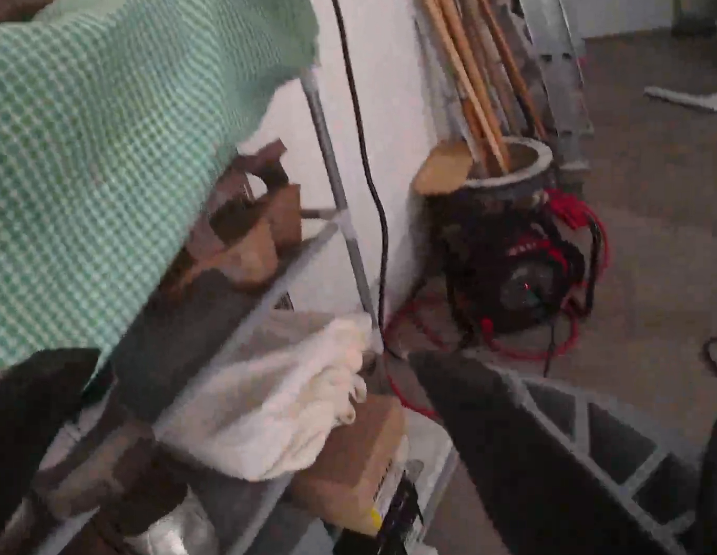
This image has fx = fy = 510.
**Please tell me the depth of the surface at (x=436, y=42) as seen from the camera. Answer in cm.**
157.1 centimeters

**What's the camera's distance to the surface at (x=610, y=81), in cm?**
282.1 centimeters

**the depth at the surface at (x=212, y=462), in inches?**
20.2 inches

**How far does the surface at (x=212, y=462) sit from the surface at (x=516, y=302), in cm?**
98.3 centimeters

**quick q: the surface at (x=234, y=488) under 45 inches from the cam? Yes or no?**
yes

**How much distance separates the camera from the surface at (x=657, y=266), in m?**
1.474 meters

